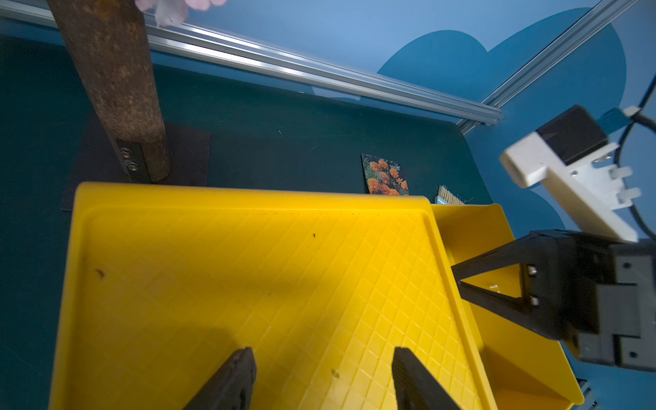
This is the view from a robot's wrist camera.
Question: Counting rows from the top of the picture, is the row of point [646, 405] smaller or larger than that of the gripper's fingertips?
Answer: larger

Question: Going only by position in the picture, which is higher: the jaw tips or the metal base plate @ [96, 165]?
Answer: the metal base plate @ [96, 165]

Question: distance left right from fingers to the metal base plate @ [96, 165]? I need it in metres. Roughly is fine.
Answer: left 0.27 m

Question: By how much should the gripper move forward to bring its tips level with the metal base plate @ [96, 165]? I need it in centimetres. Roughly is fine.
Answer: 21 cm

